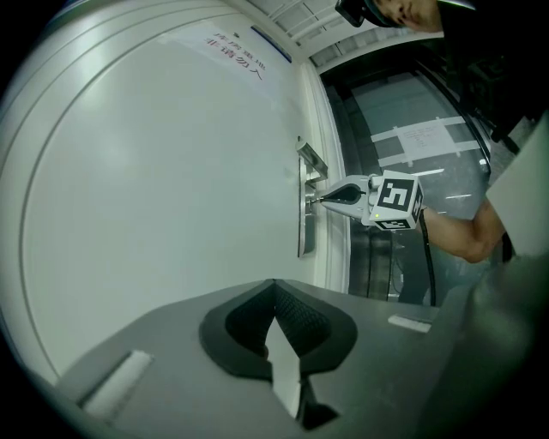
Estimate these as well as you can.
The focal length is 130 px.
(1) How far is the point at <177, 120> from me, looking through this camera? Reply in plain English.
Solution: I'd estimate 0.126 metres.
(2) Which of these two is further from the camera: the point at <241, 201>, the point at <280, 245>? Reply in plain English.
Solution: The point at <280, 245> sits farther back.
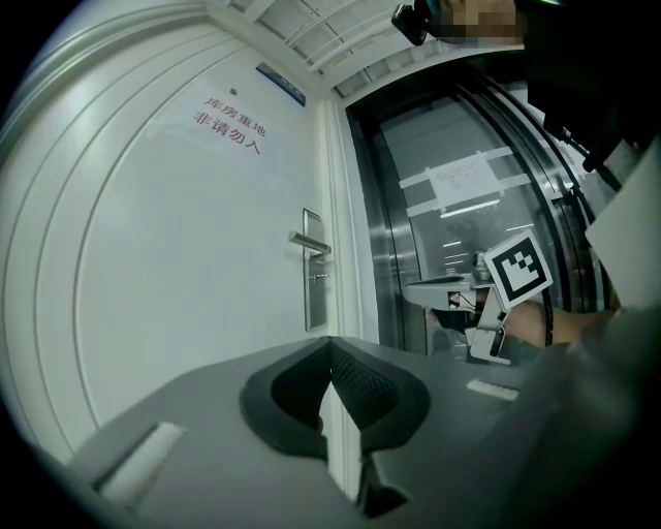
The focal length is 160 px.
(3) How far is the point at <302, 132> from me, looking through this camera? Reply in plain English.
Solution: I'd estimate 0.500 metres.
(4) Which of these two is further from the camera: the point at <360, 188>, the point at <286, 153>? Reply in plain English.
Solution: The point at <360, 188> sits farther back.
